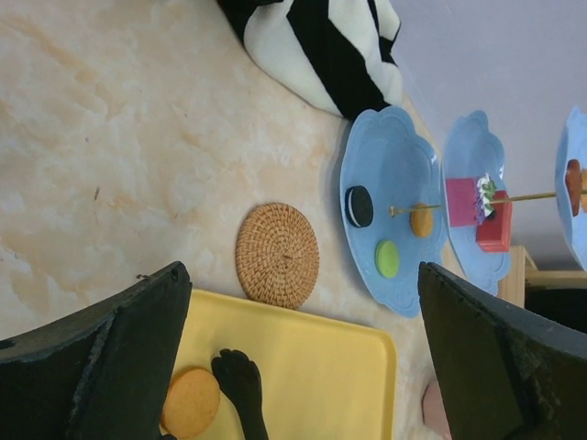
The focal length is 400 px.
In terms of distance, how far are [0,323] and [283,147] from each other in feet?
0.830

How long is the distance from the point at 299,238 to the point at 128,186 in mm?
162

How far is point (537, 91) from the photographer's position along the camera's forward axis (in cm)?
55.1

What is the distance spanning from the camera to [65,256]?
232 millimetres

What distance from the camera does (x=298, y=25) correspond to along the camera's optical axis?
13.71 inches

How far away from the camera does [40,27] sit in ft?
0.771

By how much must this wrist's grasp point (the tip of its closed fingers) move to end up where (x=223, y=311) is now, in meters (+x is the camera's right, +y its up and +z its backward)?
(-0.056, -0.049, -0.147)

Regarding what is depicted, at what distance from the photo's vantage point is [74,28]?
9.79 inches

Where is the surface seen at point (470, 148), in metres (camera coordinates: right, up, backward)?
(0.197, 0.080, -0.436)

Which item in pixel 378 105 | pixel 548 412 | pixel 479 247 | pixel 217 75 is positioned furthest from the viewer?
pixel 378 105

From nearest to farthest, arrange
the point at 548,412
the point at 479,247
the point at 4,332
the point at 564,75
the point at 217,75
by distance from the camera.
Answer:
the point at 548,412 < the point at 4,332 < the point at 217,75 < the point at 479,247 < the point at 564,75

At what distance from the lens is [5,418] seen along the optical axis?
60 millimetres

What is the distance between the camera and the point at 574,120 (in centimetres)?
34.4

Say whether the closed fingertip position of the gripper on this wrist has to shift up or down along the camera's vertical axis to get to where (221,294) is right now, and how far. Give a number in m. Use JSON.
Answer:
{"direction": "down", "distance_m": 0.035}

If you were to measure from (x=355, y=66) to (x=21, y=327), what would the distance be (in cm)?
35.4

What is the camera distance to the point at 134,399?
102mm

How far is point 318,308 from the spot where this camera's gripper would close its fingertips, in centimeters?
25.0

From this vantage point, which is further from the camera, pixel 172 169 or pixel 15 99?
pixel 172 169

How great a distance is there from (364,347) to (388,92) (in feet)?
1.002

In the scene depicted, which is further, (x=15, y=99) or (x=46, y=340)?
(x=15, y=99)

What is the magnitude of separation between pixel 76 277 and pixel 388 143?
395 millimetres

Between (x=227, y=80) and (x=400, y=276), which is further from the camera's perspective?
(x=400, y=276)

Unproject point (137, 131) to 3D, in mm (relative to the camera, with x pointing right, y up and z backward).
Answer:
(-107, 60, -272)

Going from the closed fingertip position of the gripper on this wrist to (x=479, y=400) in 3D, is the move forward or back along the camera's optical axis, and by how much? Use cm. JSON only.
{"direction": "back", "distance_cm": 5.4}

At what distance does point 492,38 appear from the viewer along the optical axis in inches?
20.15

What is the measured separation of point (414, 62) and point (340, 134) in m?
0.224

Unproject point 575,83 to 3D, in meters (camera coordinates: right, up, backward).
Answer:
(0.385, 0.186, -0.525)
